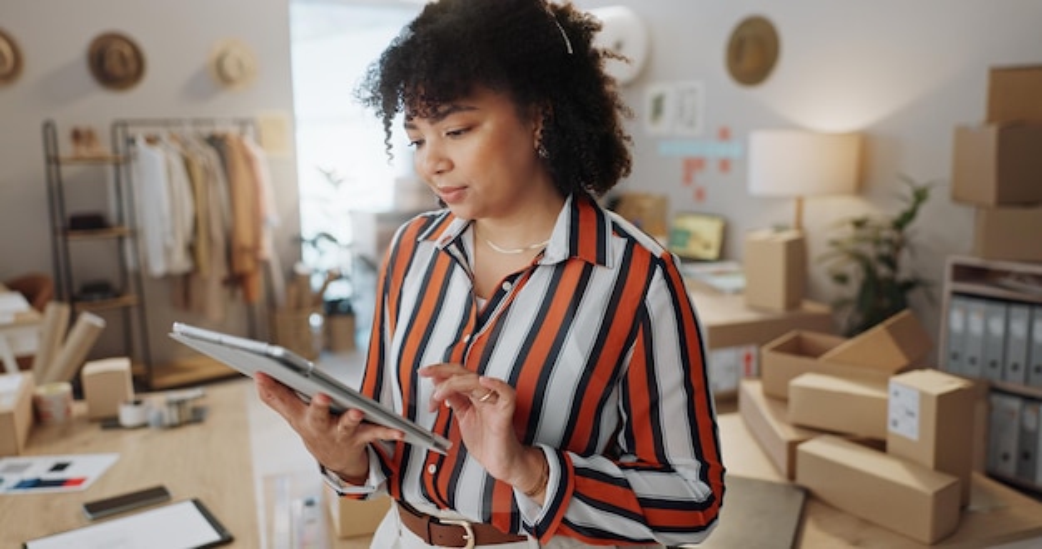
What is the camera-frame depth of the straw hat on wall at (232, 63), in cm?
518.0
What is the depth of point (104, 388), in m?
2.242
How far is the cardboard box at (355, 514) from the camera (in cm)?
157.5
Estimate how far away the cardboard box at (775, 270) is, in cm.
350.8
